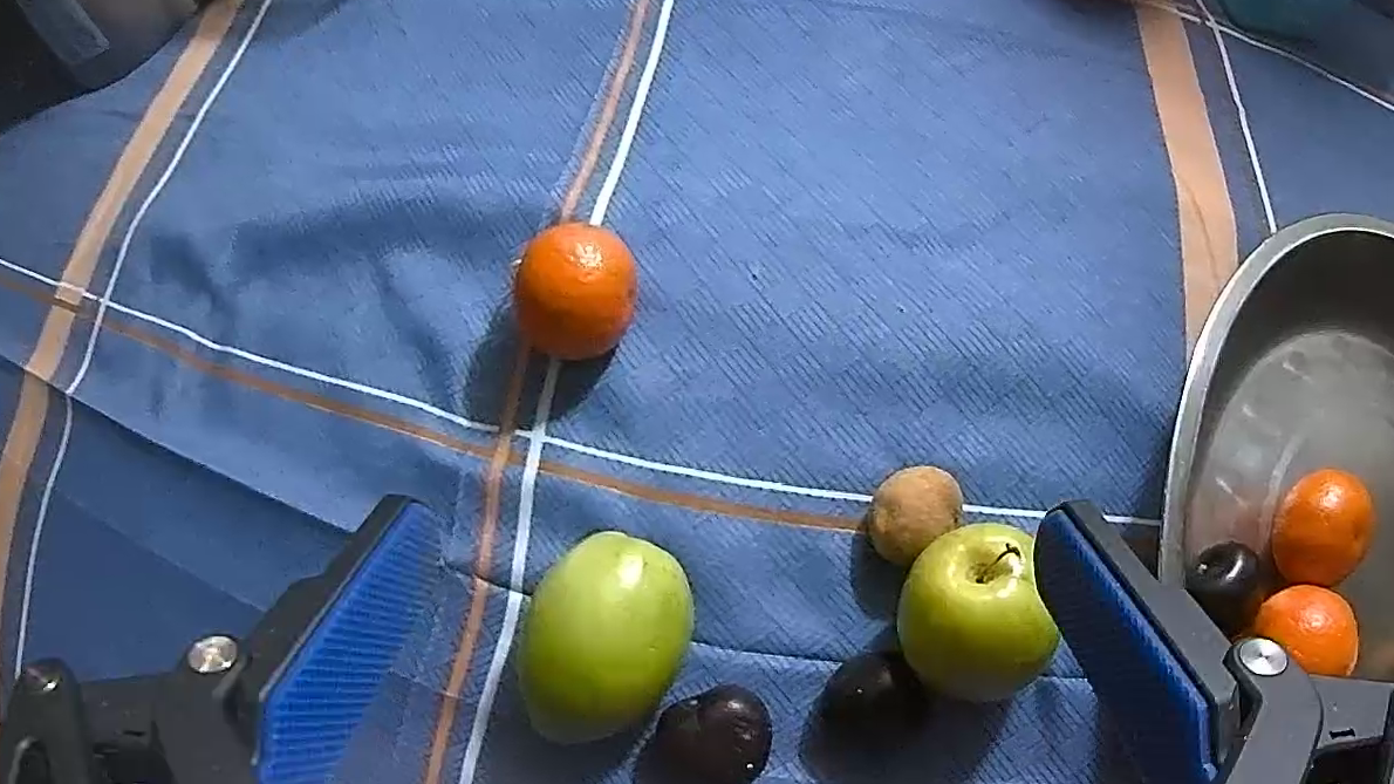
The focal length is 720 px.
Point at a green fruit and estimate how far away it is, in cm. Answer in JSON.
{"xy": [603, 634], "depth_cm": 13.8}
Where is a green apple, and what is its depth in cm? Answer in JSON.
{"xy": [975, 612], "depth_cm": 13.3}
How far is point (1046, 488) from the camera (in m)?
0.181
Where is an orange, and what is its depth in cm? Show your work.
Position in the image: (575, 287)
Edge pixels: (575, 220), (575, 361)
Span in the image = 361 - 220 = 141 px
Real span ≈ 3.7 cm
Depth = focal length × real span / span in the image = 720 × 3.7 / 141 = 18.9 cm
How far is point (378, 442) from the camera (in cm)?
18.9
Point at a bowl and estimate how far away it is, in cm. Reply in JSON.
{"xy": [1304, 272], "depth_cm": 18.6}
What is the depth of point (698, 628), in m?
0.169
